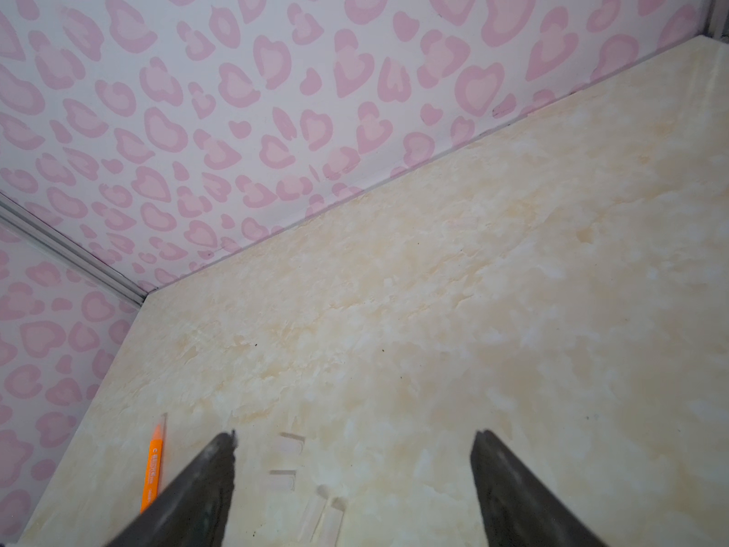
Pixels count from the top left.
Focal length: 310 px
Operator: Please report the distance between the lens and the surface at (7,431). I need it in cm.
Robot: 52.7
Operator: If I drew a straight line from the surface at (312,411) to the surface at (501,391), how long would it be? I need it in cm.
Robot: 20.4
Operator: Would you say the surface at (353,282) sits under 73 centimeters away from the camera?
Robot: yes
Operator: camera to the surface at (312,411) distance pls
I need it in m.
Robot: 0.353
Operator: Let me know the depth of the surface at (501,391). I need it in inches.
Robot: 11.1
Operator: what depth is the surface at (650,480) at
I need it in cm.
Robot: 21.2
